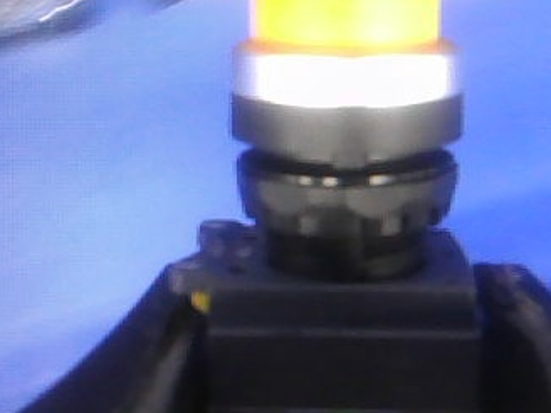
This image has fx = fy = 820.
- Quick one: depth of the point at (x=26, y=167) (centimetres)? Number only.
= 30.9
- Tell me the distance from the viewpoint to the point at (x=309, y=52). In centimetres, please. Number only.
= 9.5
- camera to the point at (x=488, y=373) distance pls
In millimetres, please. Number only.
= 109
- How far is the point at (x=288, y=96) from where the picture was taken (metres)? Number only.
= 0.097
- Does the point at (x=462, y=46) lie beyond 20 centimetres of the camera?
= yes
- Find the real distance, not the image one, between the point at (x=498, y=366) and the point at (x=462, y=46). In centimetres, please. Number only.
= 22.8
